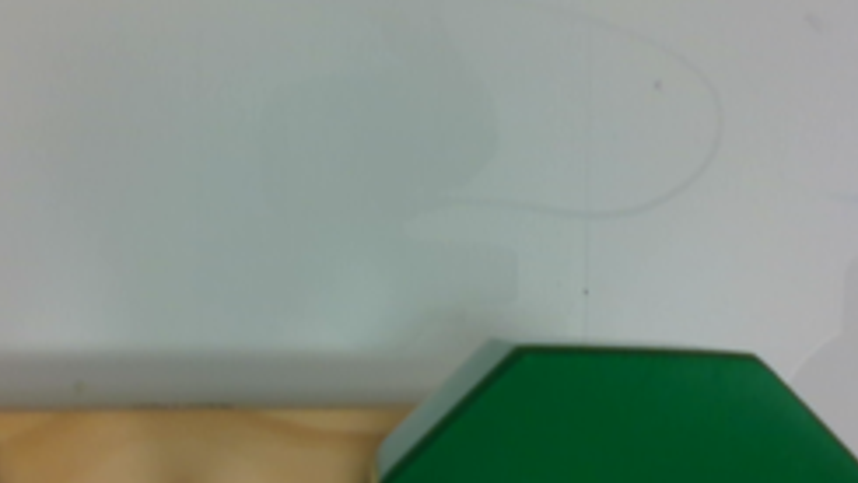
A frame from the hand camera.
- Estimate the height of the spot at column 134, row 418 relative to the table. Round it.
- Its height is 0.02 meters.
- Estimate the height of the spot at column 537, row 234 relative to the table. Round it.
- Its height is 0.00 meters.
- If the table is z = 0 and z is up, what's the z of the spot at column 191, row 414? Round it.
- Its height is 0.02 meters.
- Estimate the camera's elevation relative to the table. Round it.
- The camera is at 0.35 meters.
